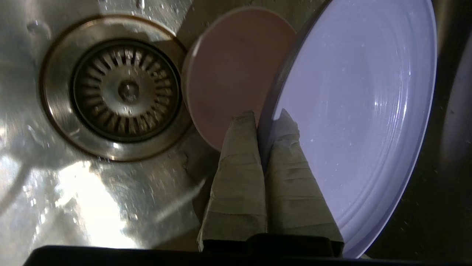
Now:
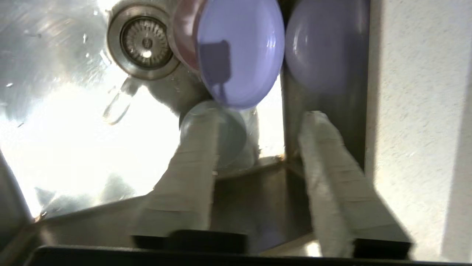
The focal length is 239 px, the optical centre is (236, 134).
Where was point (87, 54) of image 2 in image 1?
out of view
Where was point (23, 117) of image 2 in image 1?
out of view
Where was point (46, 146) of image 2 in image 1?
out of view
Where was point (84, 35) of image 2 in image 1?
out of view
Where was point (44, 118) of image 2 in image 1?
out of view
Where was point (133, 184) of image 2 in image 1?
out of view
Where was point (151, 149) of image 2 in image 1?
out of view
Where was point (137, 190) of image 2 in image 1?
out of view
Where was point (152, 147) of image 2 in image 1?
out of view
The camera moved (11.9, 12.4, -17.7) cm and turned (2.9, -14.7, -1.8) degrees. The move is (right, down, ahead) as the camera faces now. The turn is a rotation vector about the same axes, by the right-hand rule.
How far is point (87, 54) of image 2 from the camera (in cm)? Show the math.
Match in image 1: out of view, so can't triangulate
Depth by eye ~ 37.1 cm
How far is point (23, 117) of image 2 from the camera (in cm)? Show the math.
Match in image 1: out of view, so can't triangulate
Depth by eye ~ 36.1 cm
